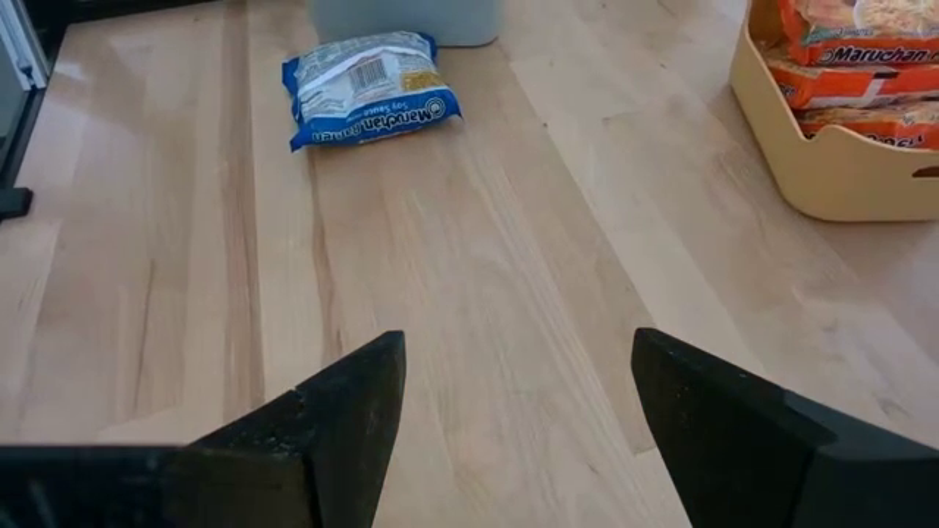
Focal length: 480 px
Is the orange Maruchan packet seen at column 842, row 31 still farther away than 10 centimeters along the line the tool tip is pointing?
Yes
